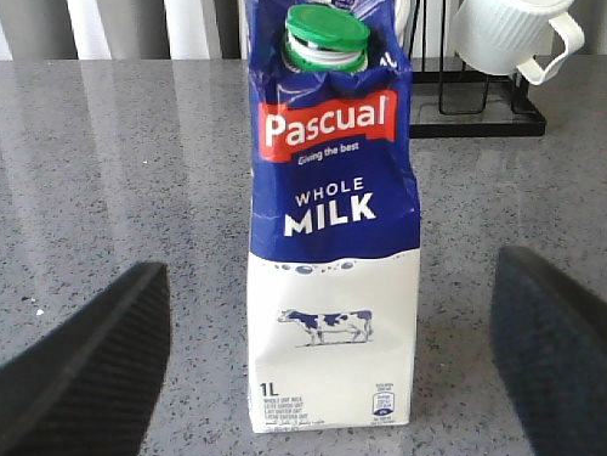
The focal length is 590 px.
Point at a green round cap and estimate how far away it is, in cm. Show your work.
Pixel: (333, 28)
Edge pixels: (288, 13), (366, 39)
Size in pixels = sqrt((366 - 288)^2 + (39 - 13)^2) = 82 px
Actual size ≈ 2.9 cm
Distance = focal length * actual size / size in pixels = 590 * 2.9 / 82 = 20.9 cm
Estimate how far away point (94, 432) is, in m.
0.077
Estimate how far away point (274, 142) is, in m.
0.202
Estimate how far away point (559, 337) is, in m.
0.086
